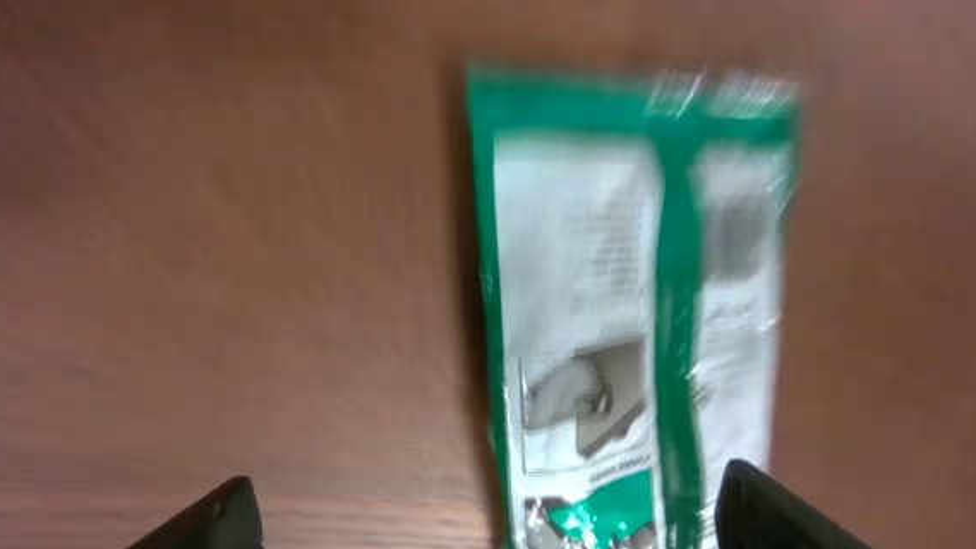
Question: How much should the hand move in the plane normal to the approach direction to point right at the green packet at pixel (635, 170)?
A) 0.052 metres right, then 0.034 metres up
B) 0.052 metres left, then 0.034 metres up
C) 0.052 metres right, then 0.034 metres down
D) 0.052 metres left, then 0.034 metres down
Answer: A

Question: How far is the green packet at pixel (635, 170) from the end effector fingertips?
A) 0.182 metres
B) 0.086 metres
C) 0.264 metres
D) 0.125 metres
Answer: D

